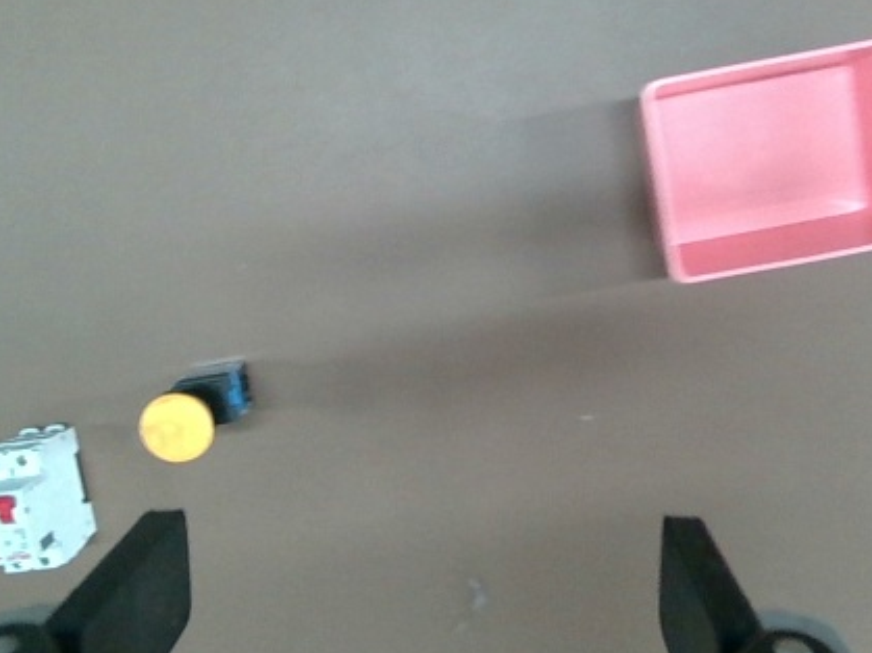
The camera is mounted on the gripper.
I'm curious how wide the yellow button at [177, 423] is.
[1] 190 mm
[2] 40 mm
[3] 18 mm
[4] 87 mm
[2] 40 mm
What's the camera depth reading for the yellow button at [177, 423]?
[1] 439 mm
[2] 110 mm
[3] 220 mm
[1] 439 mm
